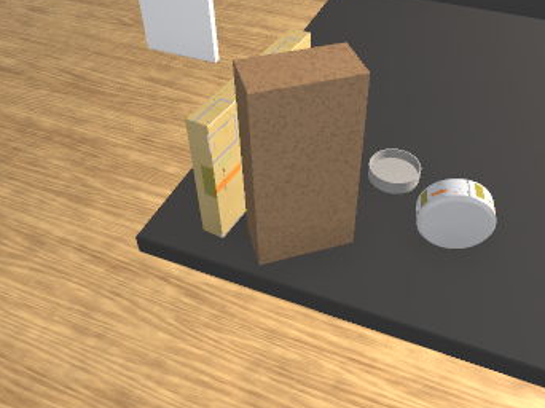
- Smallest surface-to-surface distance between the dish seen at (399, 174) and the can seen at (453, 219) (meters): 0.056
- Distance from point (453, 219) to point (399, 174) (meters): 0.138
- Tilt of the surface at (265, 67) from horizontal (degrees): 0
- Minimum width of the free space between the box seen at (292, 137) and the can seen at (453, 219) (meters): 0.069
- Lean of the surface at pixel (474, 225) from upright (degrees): 0
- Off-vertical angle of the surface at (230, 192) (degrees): 0
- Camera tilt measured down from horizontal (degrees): 46
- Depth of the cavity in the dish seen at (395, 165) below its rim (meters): 0.014
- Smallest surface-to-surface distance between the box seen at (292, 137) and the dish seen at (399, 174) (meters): 0.065
